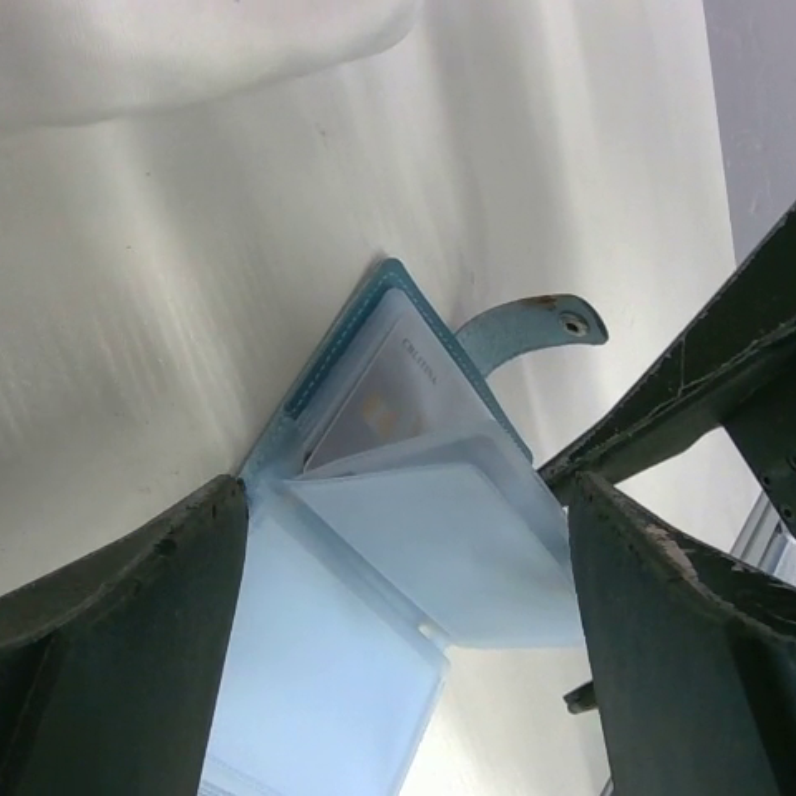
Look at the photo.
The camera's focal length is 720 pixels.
Q: Along the approach axis only, how far from the fingertips to the wallet at (410,531)? Give it in m. Return JSON.
A: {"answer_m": 0.007}
Q: hand lined up w/ the wallet at (410,531) to within 0.016 meters? Return JSON.
A: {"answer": false}
